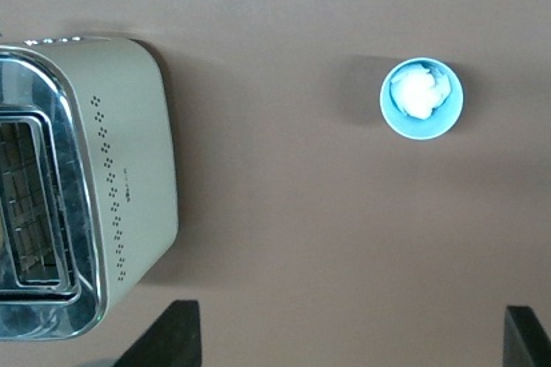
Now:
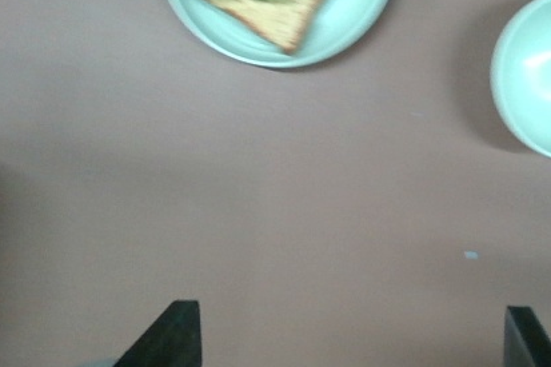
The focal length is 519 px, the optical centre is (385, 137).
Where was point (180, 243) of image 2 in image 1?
[360, 104]
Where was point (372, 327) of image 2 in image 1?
[523, 153]
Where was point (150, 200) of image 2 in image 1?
[330, 72]
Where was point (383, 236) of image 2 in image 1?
[527, 78]
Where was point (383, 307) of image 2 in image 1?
[531, 136]
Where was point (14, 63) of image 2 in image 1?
out of view
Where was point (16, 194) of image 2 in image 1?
[217, 81]
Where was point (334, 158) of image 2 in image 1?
[482, 16]
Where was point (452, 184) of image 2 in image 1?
out of view
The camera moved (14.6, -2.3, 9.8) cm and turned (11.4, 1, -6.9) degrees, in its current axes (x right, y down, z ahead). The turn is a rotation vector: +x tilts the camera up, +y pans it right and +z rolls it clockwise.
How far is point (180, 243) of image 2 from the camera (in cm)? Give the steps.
Match in image 1: (360, 104)
Lens distortion: small
Corrected for the turn = (360, 104) rotated by (-11.4, -1, 6.9) degrees = (349, 204)
Shift in x = 349 − 180 = 169 px
Pixels from centre = 349 − 385 = -36 px
Depth = (focal length × move right − pixels from centre × move ahead) / shift = (519 × 14.6 − (-36) × 9.8) / 169 = (7577.4 − (-352.8)) / 169 = 7930.2 / 169 = 46.9 cm
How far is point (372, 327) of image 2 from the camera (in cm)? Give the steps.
Match in image 1: (523, 153)
Lens distortion: small
Corrected for the turn = (523, 153) rotated by (-11.4, -1, 6.9) degrees = (508, 274)
Shift in x = 508 − 372 = 136 px
Pixels from centre = 508 − 385 = 123 px
Depth = (focal length × move right − pixels from centre × move ahead) / shift = (519 × 14.6 − 123 × 9.8) / 136 = (7577.4 − 1205.4) / 136 = 6372 / 136 = 46.9 cm
